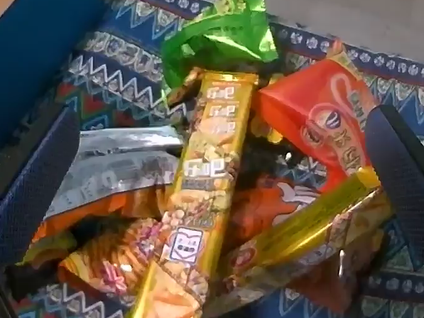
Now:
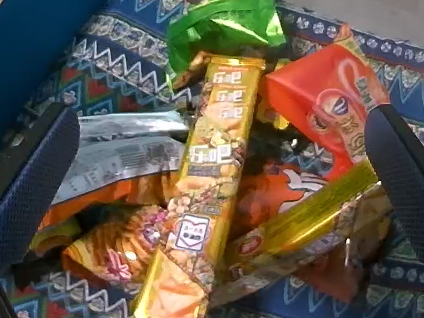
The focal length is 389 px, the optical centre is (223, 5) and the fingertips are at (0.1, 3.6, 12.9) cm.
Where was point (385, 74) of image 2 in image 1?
[378, 88]
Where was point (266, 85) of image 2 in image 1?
[259, 100]
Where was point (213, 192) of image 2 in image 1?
[206, 206]
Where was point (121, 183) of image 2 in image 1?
[116, 197]
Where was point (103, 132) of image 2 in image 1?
[98, 147]
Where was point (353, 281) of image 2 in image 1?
[346, 293]
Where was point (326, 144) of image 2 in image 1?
[320, 158]
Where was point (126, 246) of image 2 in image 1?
[121, 259]
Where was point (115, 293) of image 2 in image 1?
[111, 305]
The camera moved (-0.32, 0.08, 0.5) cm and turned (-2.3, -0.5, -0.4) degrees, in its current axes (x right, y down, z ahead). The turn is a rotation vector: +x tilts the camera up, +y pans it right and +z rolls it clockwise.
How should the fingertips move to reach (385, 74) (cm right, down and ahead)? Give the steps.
Match in image 1: (378, 88)
Lens distortion: too large to triangulate
Estimated depth ≈ 34.5 cm
Right of the camera ≈ 15.5 cm
Down from the camera ≈ 6.6 cm
From the fingertips = (right, down, depth) - fingertips = (15.5, 6.6, 34.5) - (0.1, 3.6, 12.9) = (15.4, 3.0, 21.6) cm
Between the fingers? no
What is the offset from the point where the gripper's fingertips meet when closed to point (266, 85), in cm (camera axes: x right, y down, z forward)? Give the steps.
Match in image 1: (259, 100)
Lens distortion: small
Corrected for the turn = (259, 100) rotated by (2.3, 0.5, 0.4) degrees = (261, 84)
Shift in x = 261 - 266 = -5 px, too small to triangulate
Estimated depth ≈ 30.4 cm
Right of the camera ≈ 3.4 cm
Down from the camera ≈ 6.4 cm
From the fingertips = (right, down, depth) - fingertips = (3.4, 6.4, 30.4) - (0.1, 3.6, 12.9) = (3.3, 2.8, 17.5) cm
Between the fingers? no
